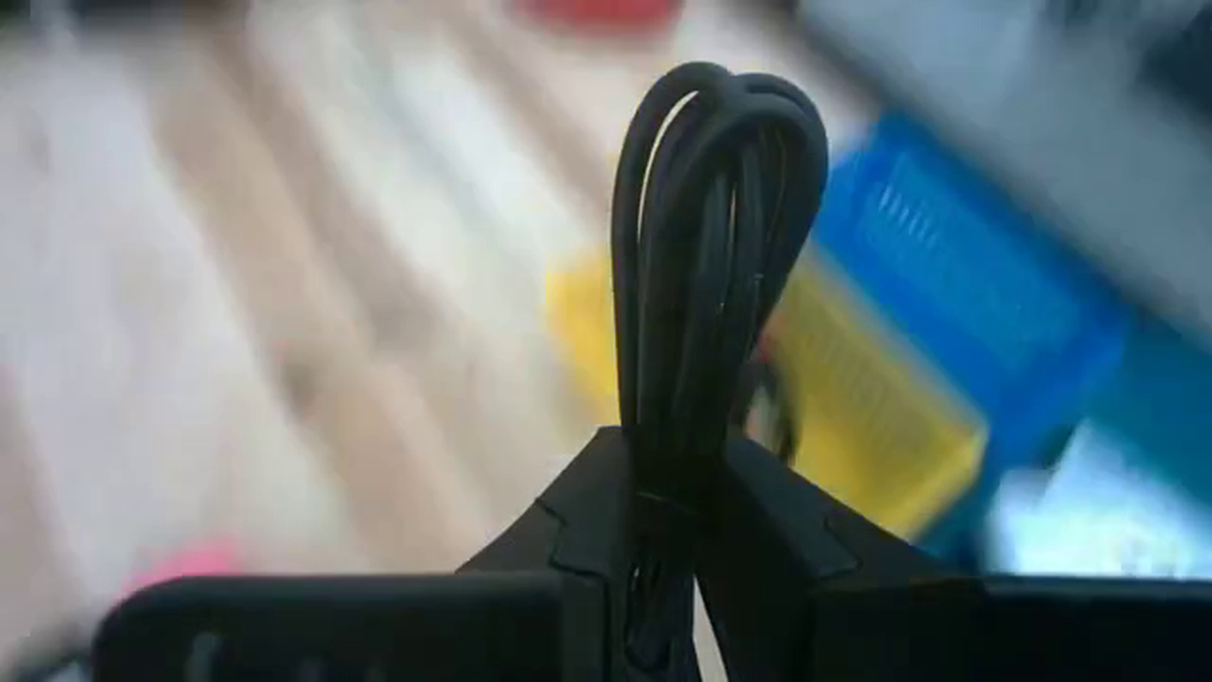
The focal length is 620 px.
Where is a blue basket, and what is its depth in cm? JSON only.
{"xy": [1008, 311], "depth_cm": 31.8}
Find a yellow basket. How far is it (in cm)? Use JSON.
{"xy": [891, 438], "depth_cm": 26.1}
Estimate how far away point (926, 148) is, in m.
0.32
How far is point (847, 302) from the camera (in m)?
0.26
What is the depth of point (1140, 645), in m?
0.04
